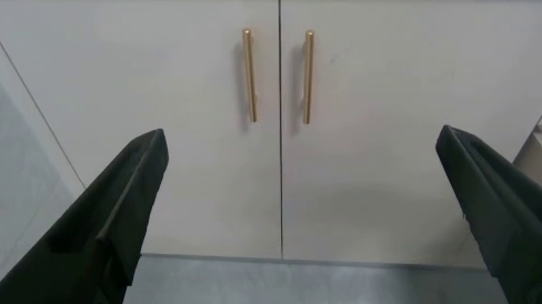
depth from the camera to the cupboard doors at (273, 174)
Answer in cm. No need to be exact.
64 cm

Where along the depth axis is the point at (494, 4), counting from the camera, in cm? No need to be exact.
41 cm

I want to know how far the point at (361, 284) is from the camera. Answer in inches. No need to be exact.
35 in

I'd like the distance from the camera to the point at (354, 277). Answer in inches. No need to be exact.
36 in

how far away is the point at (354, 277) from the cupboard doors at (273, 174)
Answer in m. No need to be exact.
0.44 m

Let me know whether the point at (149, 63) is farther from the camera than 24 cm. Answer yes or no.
Yes

